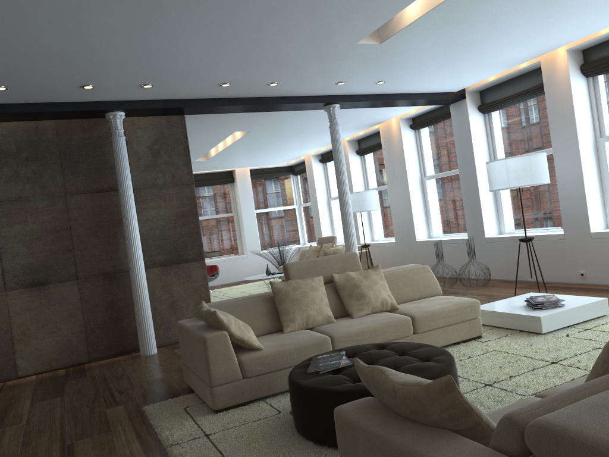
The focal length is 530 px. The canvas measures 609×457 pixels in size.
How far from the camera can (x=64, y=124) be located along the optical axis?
20.5 ft

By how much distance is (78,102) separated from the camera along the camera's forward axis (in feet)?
19.5

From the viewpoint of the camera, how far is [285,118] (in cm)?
841

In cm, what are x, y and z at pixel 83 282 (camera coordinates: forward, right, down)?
(626, -262, 64)

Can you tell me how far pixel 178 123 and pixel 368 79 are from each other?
2.51 meters

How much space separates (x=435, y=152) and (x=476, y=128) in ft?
4.56

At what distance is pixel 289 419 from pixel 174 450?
2.44 feet

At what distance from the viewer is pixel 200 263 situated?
6.85m

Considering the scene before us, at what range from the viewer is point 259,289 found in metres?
11.4

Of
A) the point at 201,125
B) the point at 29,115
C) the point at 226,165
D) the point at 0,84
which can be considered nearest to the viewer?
the point at 0,84

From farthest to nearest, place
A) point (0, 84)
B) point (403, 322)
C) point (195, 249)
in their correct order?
point (195, 249)
point (0, 84)
point (403, 322)

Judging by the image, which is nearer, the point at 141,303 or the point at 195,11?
the point at 195,11

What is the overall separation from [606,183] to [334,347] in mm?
4695

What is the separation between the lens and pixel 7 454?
3.60 metres

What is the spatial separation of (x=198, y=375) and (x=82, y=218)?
123 inches

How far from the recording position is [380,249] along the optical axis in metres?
11.1

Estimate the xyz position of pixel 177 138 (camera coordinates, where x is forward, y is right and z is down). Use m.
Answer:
(6.81, -1.64, -1.16)

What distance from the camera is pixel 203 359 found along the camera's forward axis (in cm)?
385

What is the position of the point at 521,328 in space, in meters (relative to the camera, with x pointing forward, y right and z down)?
(4.85, 1.99, 0.92)

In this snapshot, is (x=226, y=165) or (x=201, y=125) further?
(x=226, y=165)

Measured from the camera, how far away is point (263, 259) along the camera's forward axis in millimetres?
14415

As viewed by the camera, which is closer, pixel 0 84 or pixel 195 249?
pixel 0 84

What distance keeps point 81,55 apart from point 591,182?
6.07 metres
